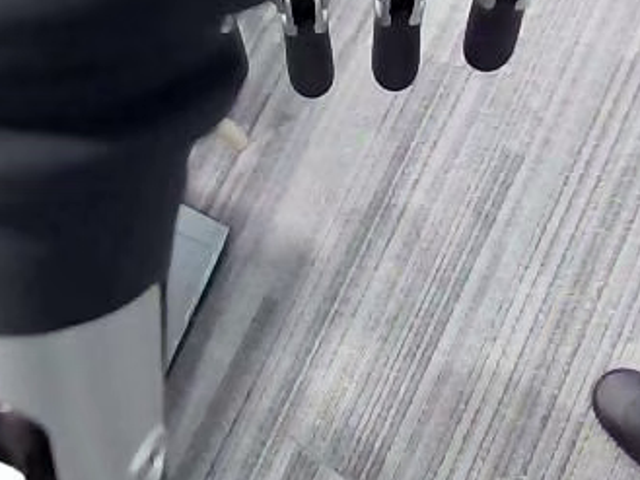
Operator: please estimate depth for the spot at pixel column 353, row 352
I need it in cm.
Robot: I'd say 65.3 cm.
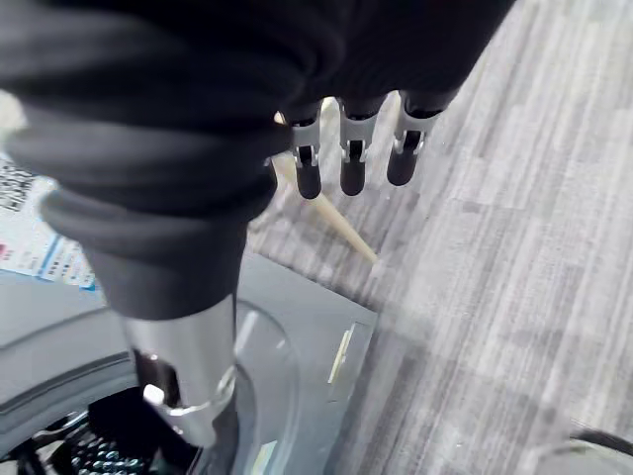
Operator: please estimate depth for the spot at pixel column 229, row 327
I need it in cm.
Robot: I'd say 7.4 cm.
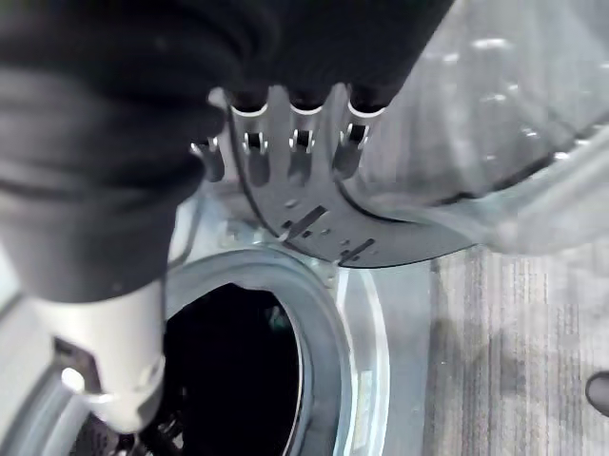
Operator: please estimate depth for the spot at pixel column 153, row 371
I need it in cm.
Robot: I'd say 8.7 cm.
